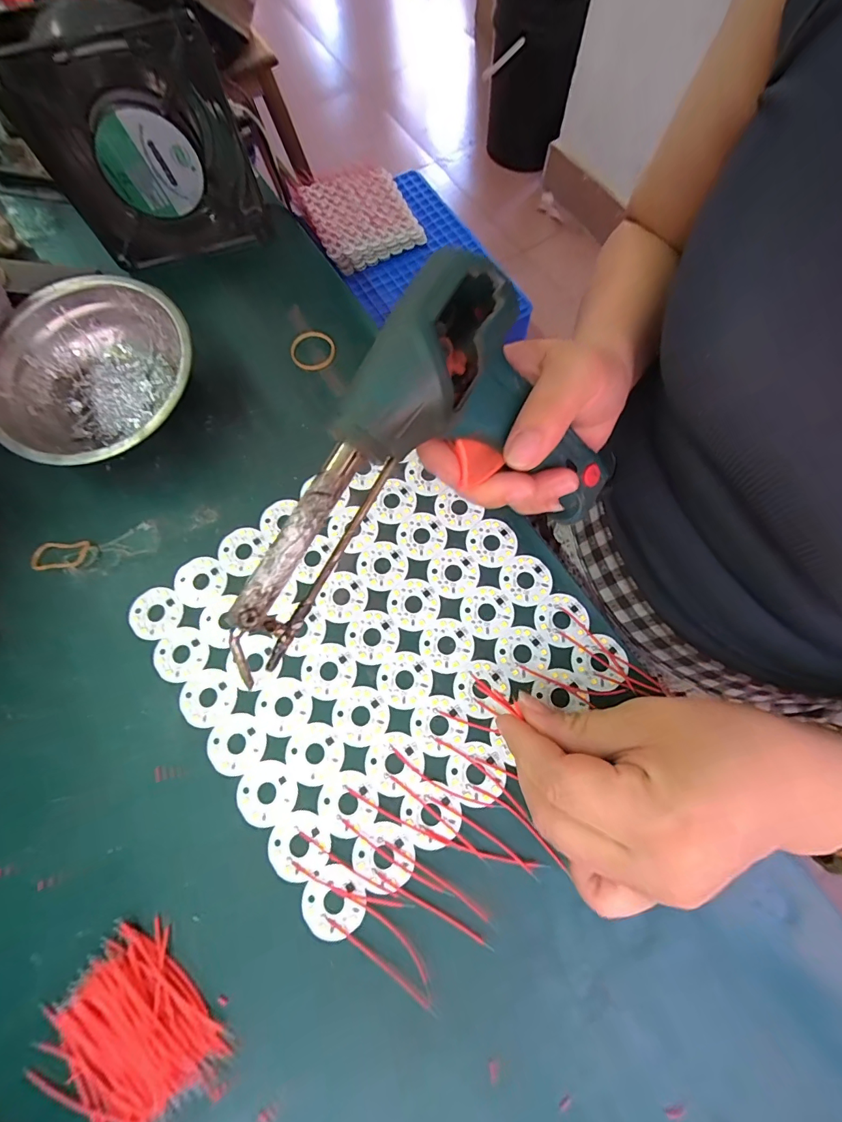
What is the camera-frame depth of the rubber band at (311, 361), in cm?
31.0
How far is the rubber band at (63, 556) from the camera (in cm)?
26.7
